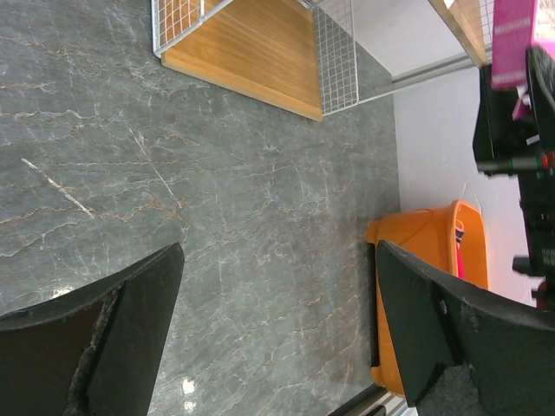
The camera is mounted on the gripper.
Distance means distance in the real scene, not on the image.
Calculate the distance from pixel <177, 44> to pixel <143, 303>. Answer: ~0.328 m
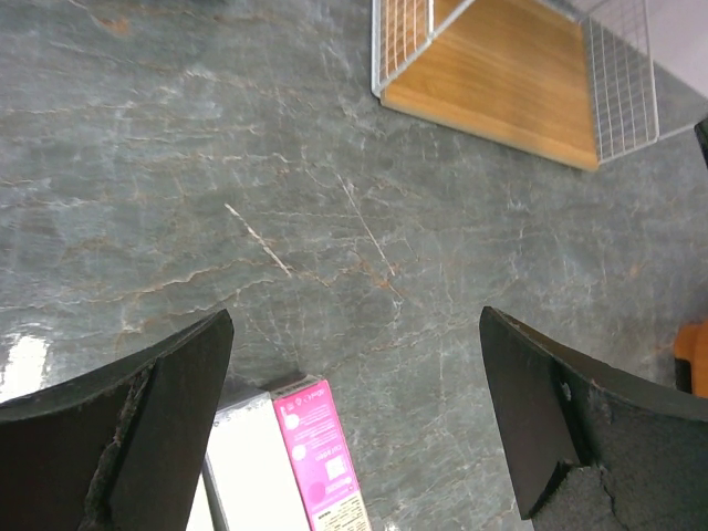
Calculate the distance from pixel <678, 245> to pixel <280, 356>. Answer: ~0.575 m
